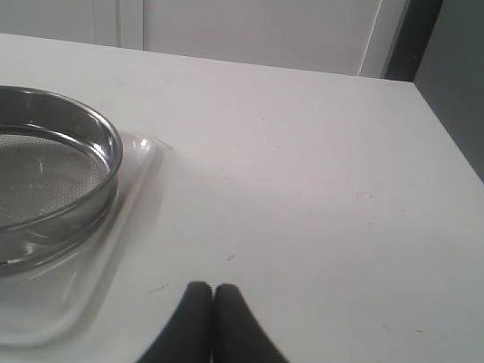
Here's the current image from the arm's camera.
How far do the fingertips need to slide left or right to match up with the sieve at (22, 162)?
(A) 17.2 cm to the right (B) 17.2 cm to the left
B
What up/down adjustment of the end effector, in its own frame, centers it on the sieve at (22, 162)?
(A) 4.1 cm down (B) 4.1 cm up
A
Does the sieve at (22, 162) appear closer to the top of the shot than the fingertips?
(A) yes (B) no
A
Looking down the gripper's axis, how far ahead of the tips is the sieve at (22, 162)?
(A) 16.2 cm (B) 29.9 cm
B
